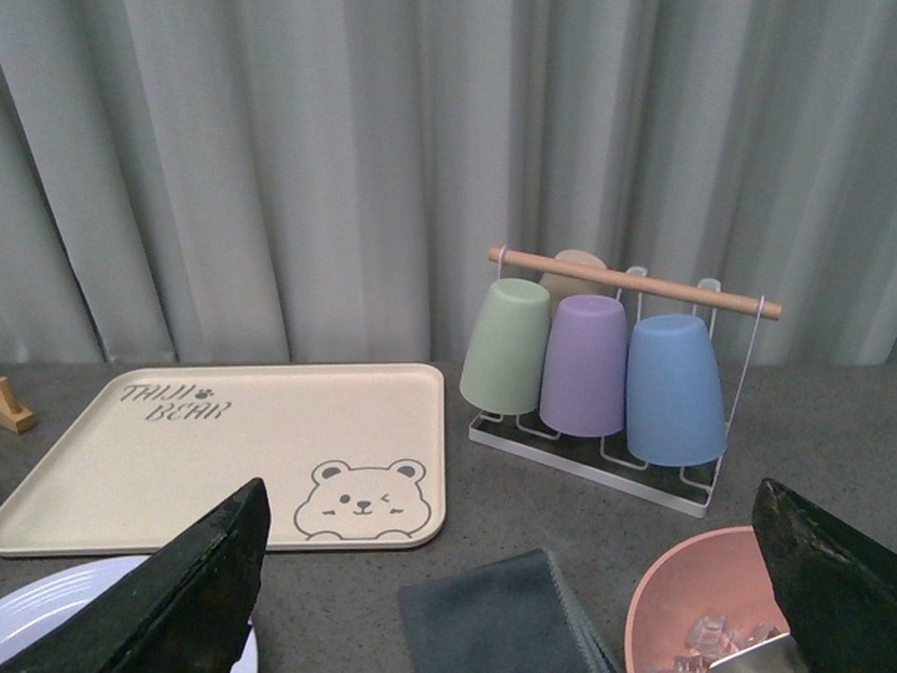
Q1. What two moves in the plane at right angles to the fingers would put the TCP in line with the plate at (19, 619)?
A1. left: 298 mm, then down: 276 mm

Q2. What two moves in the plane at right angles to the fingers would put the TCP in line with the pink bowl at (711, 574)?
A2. right: 152 mm, then down: 226 mm

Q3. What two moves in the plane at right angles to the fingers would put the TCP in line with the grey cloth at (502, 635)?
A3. right: 25 mm, then down: 289 mm

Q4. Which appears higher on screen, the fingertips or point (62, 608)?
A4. the fingertips

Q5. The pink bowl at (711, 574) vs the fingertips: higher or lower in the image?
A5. lower

